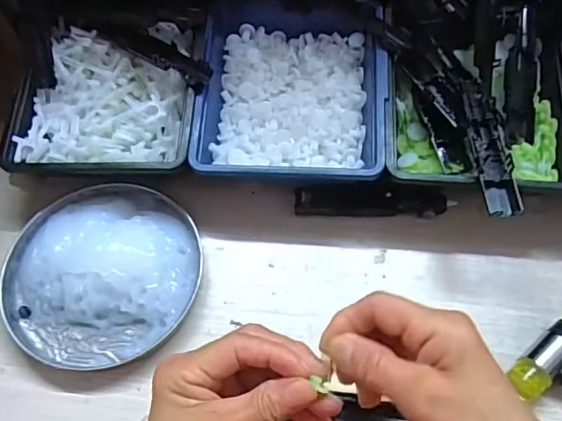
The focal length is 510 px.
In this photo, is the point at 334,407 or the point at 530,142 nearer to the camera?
the point at 334,407

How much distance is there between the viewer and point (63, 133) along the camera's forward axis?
1.329 ft

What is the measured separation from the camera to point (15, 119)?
1.306 feet

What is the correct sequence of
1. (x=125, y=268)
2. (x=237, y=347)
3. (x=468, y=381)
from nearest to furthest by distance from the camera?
(x=468, y=381) → (x=237, y=347) → (x=125, y=268)

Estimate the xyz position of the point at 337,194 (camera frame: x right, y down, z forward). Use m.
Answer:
(0.045, -0.013, 0.407)

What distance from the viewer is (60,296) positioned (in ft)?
1.24

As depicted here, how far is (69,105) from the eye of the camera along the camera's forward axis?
16.20 inches

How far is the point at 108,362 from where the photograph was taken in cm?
36.2

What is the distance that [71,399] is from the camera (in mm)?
350

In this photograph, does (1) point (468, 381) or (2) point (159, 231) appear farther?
(2) point (159, 231)

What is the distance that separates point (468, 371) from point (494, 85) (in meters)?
0.27

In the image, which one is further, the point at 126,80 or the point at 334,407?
the point at 126,80

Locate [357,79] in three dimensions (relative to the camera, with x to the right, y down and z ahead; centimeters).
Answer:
(6.4, -10.9, 42.3)

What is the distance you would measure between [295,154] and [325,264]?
8.9 cm

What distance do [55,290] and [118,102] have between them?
0.16 metres

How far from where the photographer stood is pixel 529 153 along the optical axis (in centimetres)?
38.7

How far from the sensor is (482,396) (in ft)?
0.70

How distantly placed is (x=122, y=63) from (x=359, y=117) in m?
0.20

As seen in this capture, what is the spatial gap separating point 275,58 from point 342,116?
83 mm

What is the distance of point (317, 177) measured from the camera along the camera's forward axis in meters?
0.38

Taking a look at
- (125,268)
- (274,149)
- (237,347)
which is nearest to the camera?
(237,347)

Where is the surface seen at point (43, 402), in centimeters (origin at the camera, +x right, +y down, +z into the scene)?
(-16.3, 13.1, 34.9)

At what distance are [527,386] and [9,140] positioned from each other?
1.339 feet
